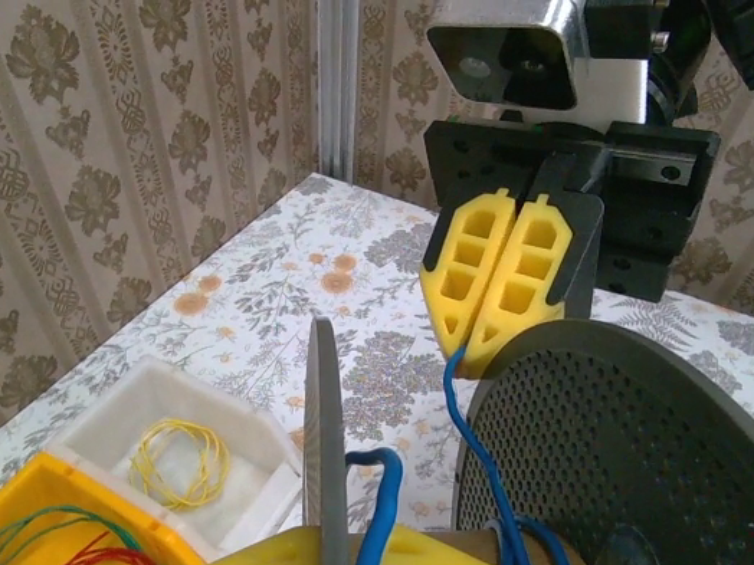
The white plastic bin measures 11.5 centimetres across.
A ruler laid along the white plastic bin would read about 19.0 centimetres.
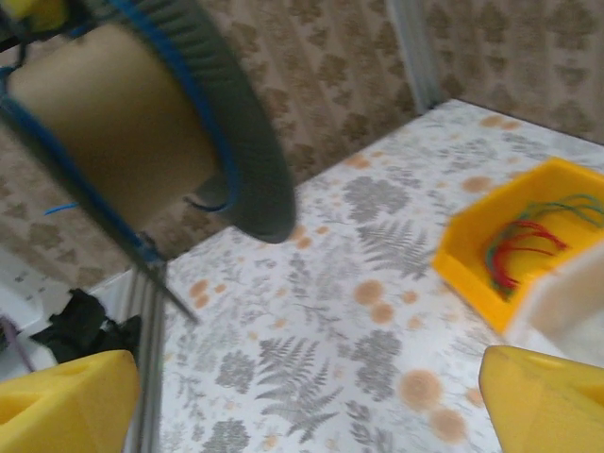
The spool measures 5.3 centimetres across.
